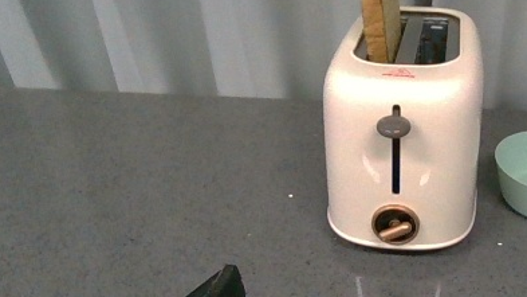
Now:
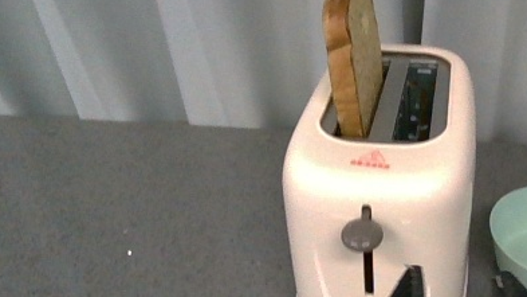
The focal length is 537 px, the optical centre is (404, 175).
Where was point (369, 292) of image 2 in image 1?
[395, 192]
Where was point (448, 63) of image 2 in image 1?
[457, 19]
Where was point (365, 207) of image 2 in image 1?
[395, 107]
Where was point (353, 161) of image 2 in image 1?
[384, 73]
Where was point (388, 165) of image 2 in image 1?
[413, 76]
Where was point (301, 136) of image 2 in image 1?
[337, 61]
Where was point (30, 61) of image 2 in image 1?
[77, 38]
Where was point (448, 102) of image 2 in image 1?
[459, 41]
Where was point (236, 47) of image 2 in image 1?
[266, 22]
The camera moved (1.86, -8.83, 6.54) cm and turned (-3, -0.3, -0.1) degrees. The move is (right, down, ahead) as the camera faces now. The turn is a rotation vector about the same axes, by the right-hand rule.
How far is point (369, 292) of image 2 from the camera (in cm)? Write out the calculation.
Same point in image 1: (395, 192)
Lens distortion: small
Corrected for the turn = (395, 192) rotated by (3, 0.3, 0.1) degrees = (398, 164)
Disparity in y = 164 − 292 = -128 px
Pixels from centre = 164 − 175 = -11 px
Depth = (focal length × move down − pixels from centre × move ahead) / disparity = (537 × (-8.83) − (-11) × 6.54) / (-128) = (-4741.71 − (-71.94)) / (-128) = -4669.77 / (-128) = 36.5 cm
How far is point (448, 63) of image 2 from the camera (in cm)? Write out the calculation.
Same point in image 1: (457, 19)
Lens distortion: small
Corrected for the turn = (457, 19) rotated by (3, 0.3, 0.1) degrees = (461, -12)
Disparity in y = -12 − 63 = -75 px
Pixels from centre = -12 − 175 = -187 px
Depth = (focal length × move down − pixels from centre × move ahead) / disparity = (537 × (-8.83) − (-187) × 6.54) / (-75) = (-4741.71 − (-1222.98)) / (-75) = -3518.73 / (-75) = 46.9 cm
